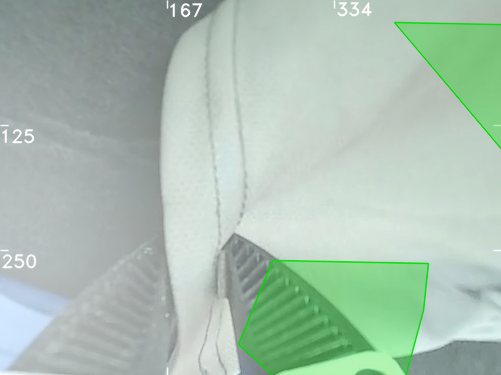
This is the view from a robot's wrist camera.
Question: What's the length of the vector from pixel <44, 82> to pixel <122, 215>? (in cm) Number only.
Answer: 5.0

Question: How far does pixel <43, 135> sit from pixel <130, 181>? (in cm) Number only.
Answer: 3.1

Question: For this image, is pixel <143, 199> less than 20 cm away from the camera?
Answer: yes

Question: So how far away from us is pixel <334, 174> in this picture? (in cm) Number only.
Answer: 14.0

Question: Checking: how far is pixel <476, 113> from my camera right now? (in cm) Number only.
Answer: 14.3

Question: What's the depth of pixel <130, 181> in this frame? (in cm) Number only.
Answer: 15.6

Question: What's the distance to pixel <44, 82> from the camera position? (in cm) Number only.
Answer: 14.2

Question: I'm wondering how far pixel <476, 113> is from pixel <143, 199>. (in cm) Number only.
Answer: 11.0

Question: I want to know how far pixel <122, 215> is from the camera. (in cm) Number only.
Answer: 16.0

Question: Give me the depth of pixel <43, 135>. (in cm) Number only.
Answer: 14.9

